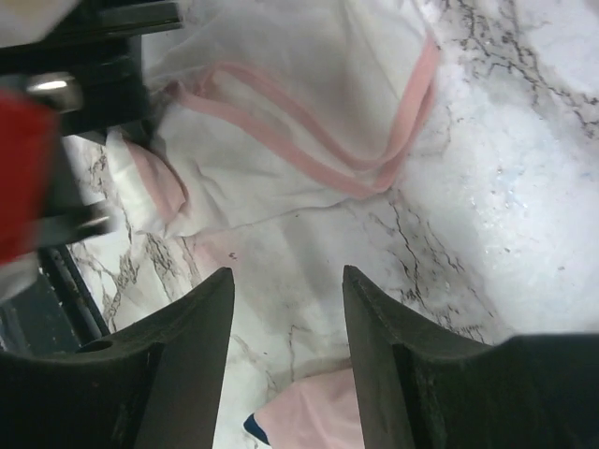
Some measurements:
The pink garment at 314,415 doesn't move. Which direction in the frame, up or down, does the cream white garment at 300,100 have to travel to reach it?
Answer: down
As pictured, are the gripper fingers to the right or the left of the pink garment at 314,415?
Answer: left
